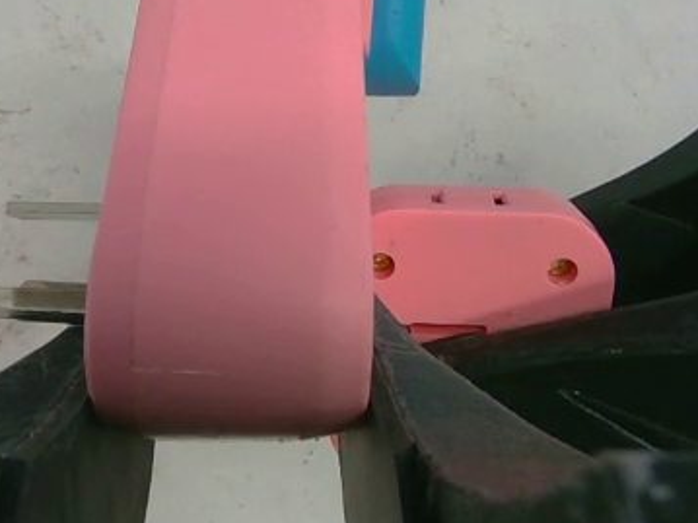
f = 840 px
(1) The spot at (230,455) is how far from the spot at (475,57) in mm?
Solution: Approximately 225 mm.
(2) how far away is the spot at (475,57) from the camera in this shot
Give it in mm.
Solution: Roughly 417 mm.
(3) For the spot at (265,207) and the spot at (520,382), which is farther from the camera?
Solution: The spot at (520,382) is farther.
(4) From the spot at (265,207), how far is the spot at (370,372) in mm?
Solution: I'd say 23 mm.
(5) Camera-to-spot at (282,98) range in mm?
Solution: 101 mm, roughly.
